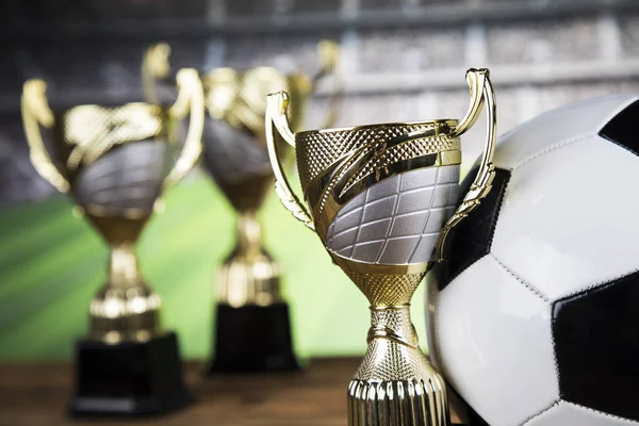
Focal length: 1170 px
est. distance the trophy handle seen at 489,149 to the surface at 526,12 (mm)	718
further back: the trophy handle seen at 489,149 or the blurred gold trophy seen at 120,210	blurred gold trophy
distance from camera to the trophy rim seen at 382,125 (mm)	567
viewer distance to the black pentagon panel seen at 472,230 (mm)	603
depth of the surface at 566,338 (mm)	560
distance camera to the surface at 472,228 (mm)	604
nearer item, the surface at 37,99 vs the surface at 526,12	surface at 37,99
